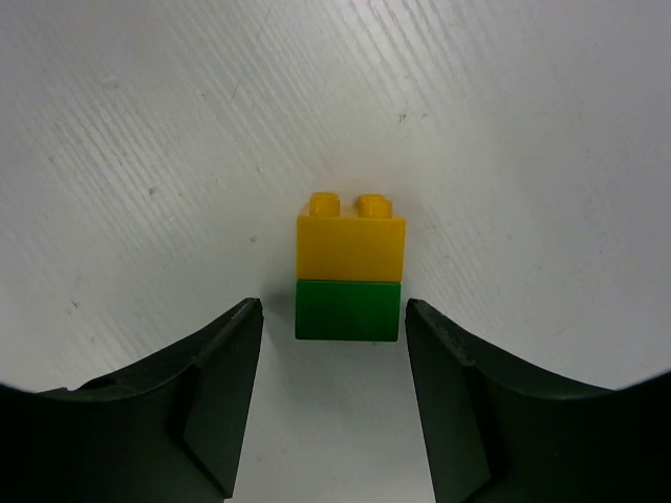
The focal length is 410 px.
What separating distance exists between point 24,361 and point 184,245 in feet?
0.266

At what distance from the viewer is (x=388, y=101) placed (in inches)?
5.54

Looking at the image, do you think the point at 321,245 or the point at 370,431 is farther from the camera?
the point at 370,431

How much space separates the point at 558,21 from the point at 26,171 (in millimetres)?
189

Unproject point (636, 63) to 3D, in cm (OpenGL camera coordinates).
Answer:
(10.4, 6.3, -13.9)

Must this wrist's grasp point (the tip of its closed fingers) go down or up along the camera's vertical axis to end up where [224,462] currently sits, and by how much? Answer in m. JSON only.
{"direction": "down", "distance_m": 0.033}

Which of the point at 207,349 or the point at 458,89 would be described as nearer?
the point at 207,349

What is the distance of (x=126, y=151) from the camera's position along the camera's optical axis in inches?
5.63

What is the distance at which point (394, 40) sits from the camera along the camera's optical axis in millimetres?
136

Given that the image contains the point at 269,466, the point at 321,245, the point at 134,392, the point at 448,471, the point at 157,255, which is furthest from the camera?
the point at 269,466

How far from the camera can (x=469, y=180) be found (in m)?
0.147

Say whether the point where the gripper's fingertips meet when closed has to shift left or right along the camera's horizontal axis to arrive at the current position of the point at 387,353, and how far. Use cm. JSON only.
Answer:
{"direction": "right", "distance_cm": 2.2}

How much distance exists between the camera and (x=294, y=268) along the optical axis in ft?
0.503

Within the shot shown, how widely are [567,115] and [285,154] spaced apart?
9.9 centimetres

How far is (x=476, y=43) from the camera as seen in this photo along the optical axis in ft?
0.449

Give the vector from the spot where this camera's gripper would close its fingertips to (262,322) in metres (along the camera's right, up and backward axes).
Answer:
(-0.026, -0.006, -0.003)

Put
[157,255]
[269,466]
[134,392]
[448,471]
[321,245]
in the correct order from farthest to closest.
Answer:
[269,466]
[157,255]
[321,245]
[448,471]
[134,392]

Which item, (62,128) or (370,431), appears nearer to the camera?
(62,128)

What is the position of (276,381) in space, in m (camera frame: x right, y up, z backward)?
(-0.022, -0.052, -0.164)

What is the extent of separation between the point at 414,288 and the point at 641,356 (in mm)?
98

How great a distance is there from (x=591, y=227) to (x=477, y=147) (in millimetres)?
54

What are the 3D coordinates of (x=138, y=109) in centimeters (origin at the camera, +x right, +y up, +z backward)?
(-6.6, 4.8, -14.0)

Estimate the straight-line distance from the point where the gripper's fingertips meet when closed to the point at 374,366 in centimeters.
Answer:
3.3

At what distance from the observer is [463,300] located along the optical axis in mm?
157

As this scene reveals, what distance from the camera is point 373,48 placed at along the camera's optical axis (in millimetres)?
137

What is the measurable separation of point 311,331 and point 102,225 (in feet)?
0.283

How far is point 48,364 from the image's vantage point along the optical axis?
0.161 meters
